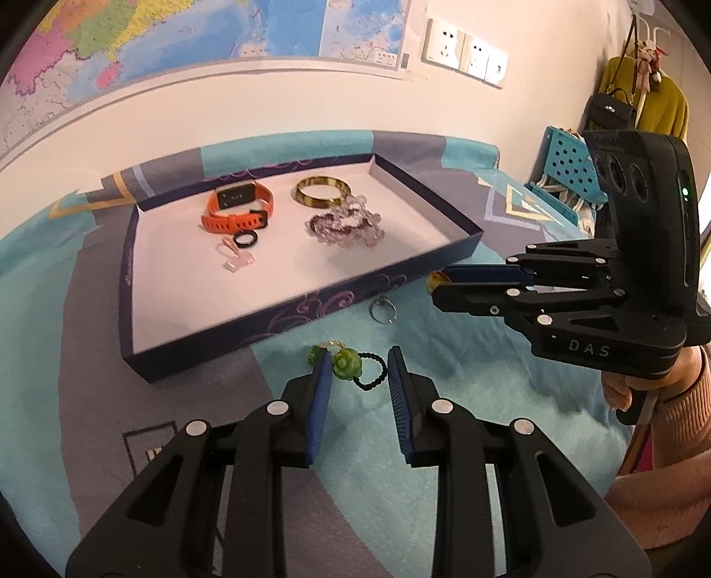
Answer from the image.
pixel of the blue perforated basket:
(564, 165)
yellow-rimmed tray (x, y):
not in this picture
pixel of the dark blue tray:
(133, 285)
